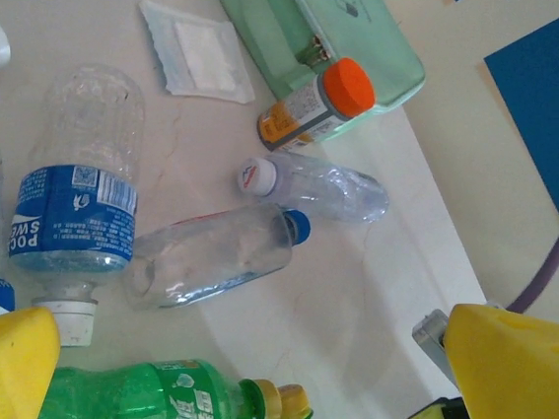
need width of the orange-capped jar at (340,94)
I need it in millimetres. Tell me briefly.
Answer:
About 47 mm across.
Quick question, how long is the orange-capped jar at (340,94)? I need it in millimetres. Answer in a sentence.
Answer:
It's 116 mm long.
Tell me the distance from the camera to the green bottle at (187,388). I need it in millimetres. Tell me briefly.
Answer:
201 mm.
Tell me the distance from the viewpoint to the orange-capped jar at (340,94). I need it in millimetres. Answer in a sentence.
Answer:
It's roughly 330 mm from the lens.
